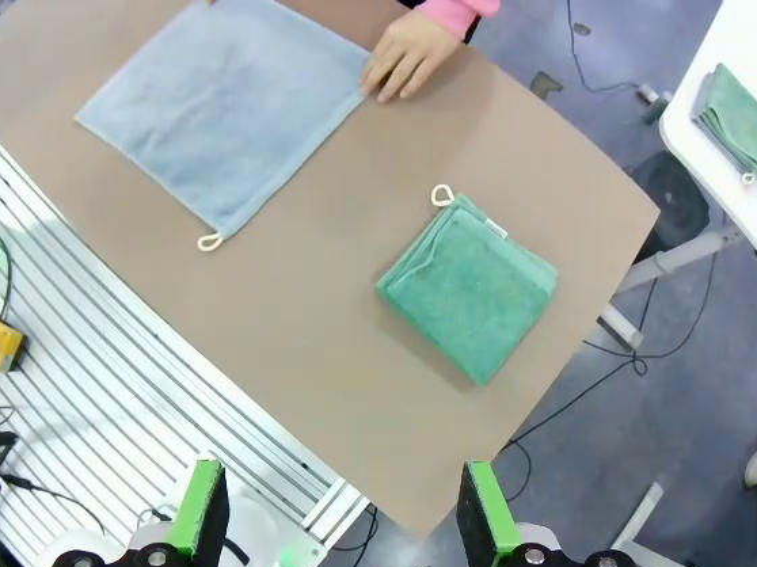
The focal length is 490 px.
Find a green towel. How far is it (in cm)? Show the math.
Pixel: (471, 288)
Opposite edges: (418, 239), (524, 334)
Apparent size = √((524 - 418)² + (334 - 239)²) = 142 px
True size ≈ 17.6 cm
Depth = focal length · true size / apparent size = 490 · 17.6 / 142 = 60.7 cm
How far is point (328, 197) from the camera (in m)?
0.616
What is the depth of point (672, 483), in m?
1.441
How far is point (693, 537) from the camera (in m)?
1.417
